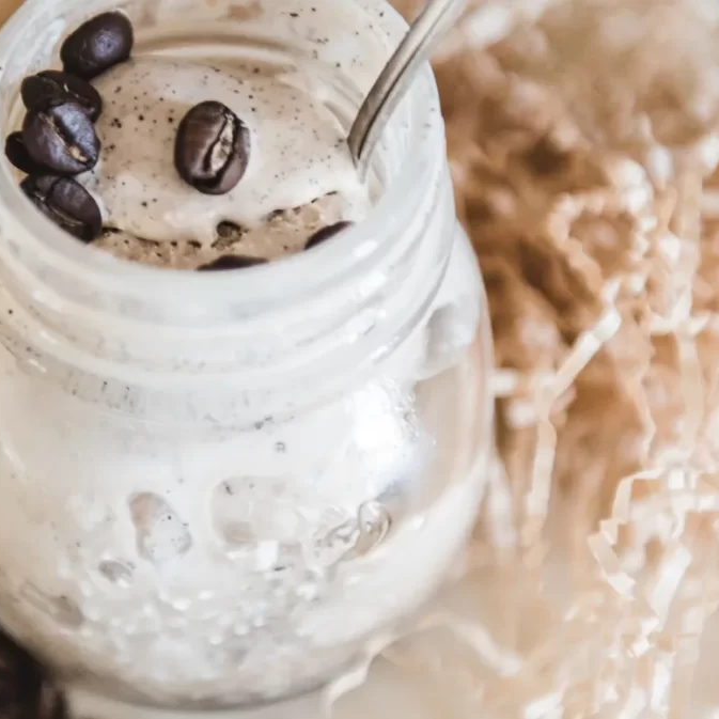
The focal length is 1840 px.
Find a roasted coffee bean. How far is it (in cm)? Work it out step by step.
Location: (212, 147)
Endpoints: (210, 100), (213, 193)
Apparent span = sqrt((213 - 210)^2 + (193 - 100)^2) = 93 px
Physical span ≈ 1.1 cm
Distance = focal length * physical span / apparent span = 1840 * 1.1 / 93 = 21.8 cm
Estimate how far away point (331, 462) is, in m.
0.225
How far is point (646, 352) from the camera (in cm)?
27.2
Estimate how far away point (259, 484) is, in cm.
22.3
